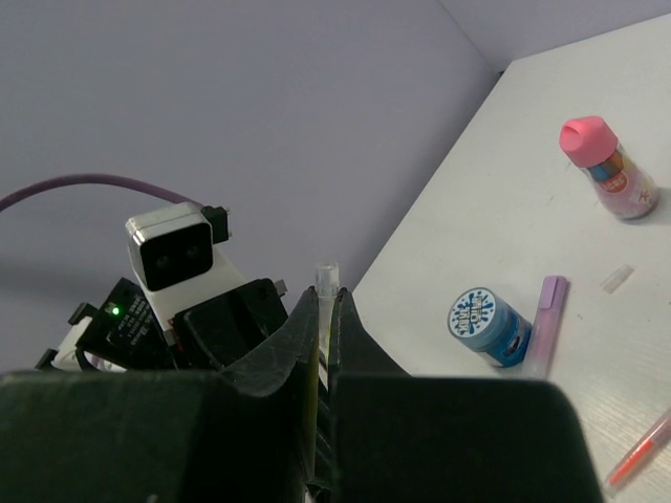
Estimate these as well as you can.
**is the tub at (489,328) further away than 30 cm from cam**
yep

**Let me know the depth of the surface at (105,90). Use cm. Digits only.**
62.8

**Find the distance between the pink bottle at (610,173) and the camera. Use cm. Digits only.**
39.4

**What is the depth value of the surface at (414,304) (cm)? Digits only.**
63.0

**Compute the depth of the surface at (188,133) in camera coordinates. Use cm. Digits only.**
68.4

